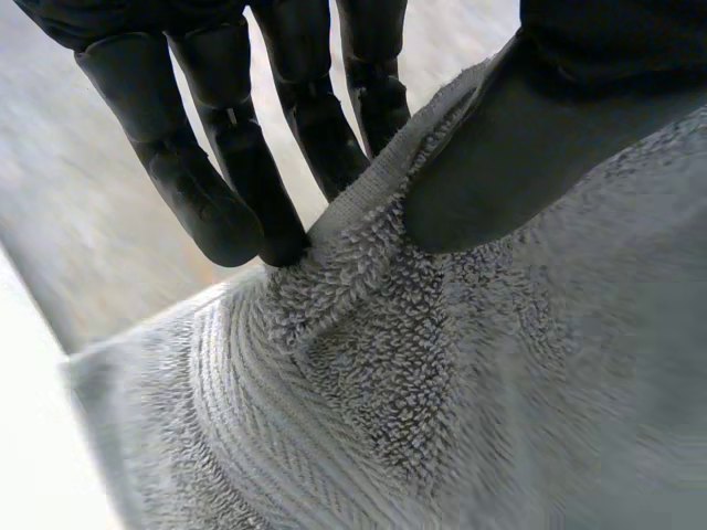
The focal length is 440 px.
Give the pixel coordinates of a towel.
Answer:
[442, 375]

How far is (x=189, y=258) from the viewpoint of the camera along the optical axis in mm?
585

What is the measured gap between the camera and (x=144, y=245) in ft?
1.94
